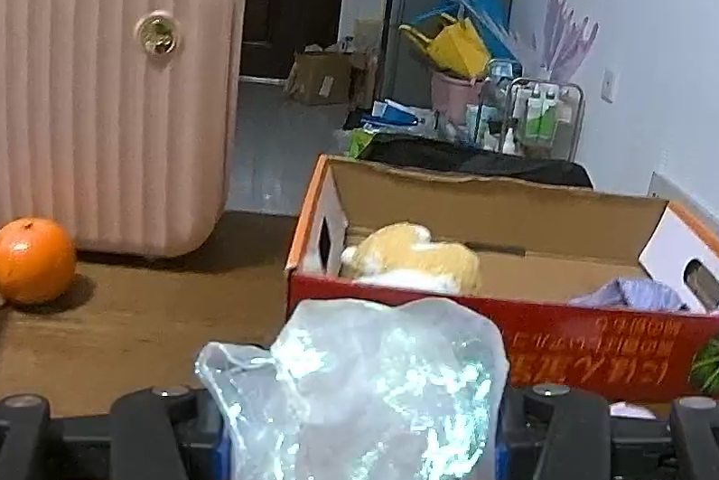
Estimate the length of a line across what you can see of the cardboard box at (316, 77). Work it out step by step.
Real size ~ 41.3 cm
Opposite edges: (287, 77), (351, 77)
Size in the image = 351 - 287 = 64 px
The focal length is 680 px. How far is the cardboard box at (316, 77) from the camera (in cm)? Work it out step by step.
Depth = focal length * real size / size in the image = 680 * 41.3 / 64 = 438.8 cm
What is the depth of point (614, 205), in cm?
60.0
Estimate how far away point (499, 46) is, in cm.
249.2
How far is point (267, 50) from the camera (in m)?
4.816
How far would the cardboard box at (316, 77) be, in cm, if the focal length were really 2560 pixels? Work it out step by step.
Depth = focal length * real size / size in the image = 2560 * 41.3 / 64 = 1652.0 cm
